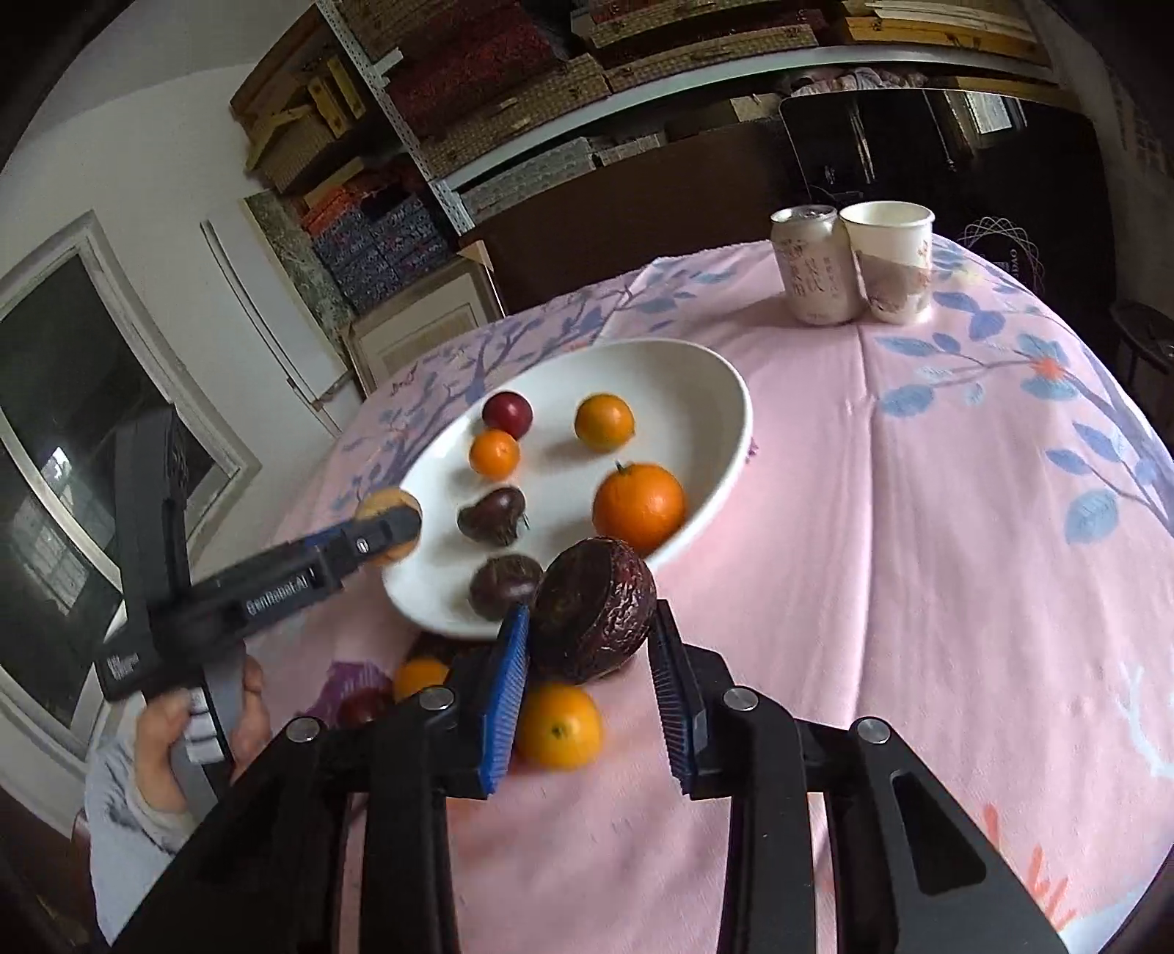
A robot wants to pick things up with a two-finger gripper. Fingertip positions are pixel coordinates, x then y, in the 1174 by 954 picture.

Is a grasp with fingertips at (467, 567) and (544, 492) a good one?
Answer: Yes

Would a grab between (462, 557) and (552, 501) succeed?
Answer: Yes

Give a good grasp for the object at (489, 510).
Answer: [[466, 551], [549, 509]]

